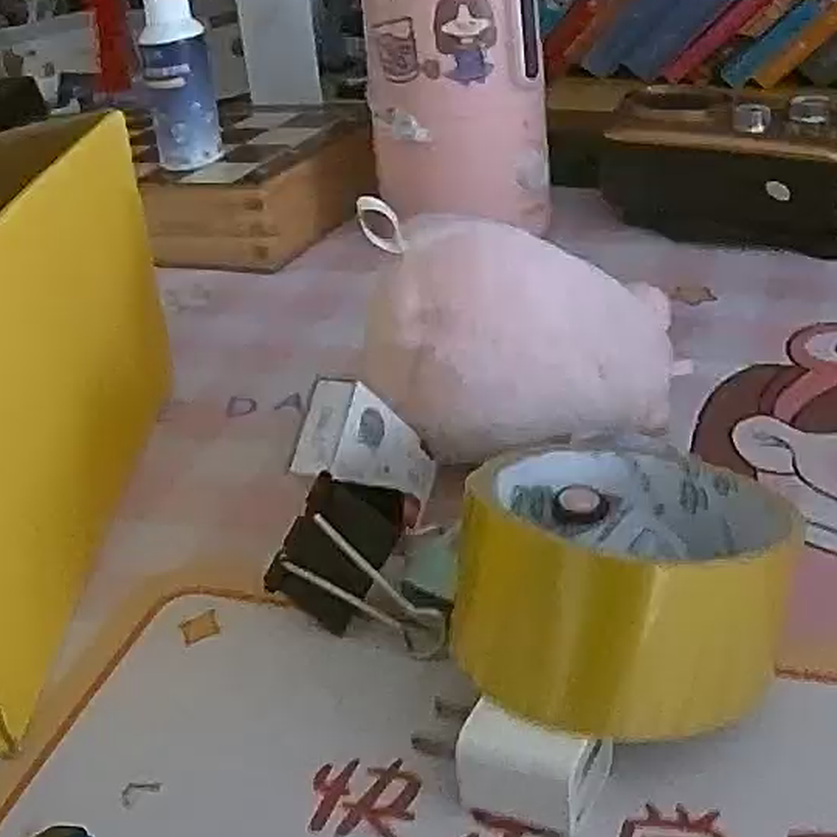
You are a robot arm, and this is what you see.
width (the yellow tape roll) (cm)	8
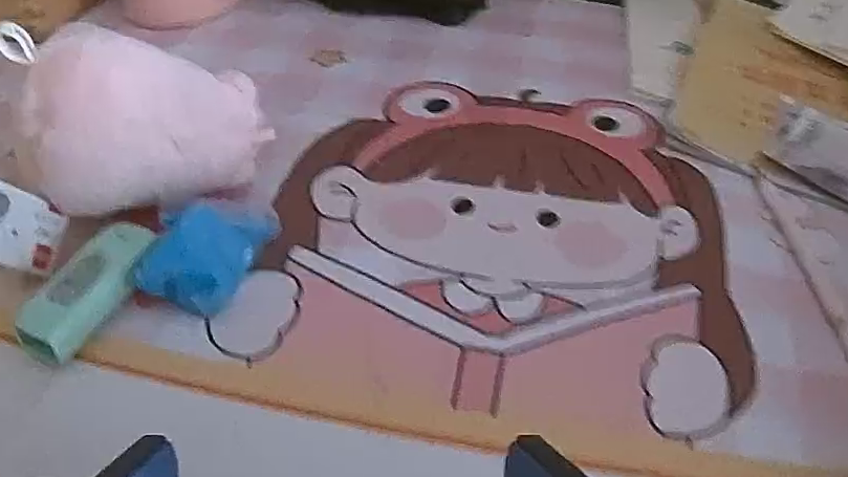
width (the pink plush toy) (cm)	7
